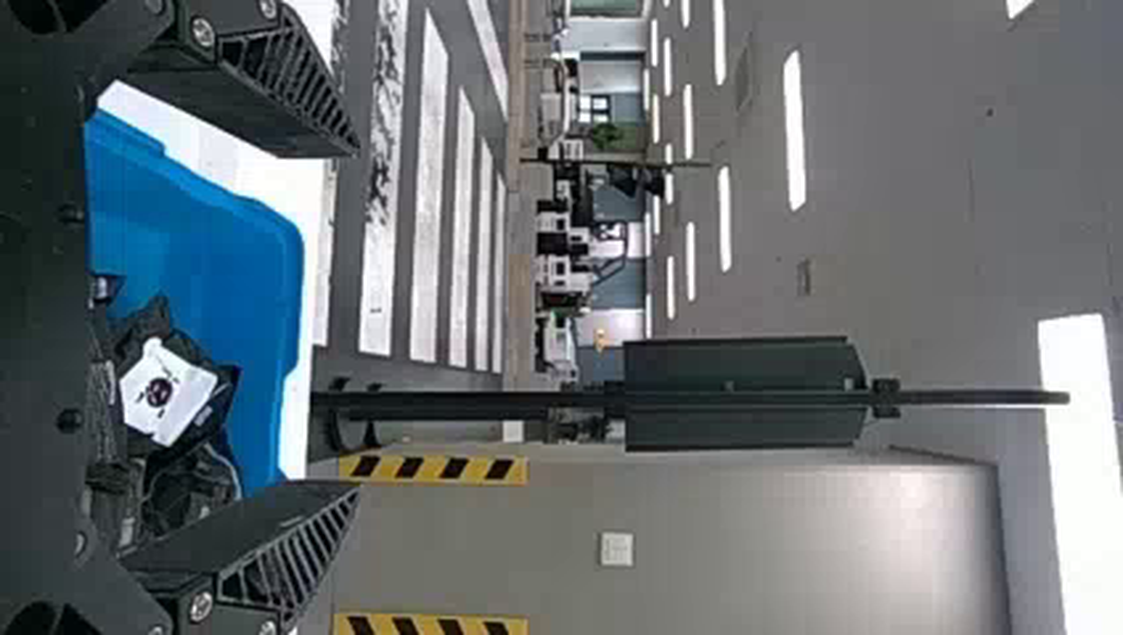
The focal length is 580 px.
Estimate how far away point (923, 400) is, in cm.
163.0
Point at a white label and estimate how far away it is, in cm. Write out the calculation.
Location: (165, 384)
Edge pixels: (128, 373), (196, 415)
Apparent size = √((196 − 128)² + (415 − 373)²) = 80 px
Real size ≈ 5.7 cm
Depth = focal length × real size ÷ apparent size = 580 × 5.7 ÷ 80 = 41.3 cm
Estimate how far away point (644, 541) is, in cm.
232.7
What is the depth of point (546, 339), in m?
8.64
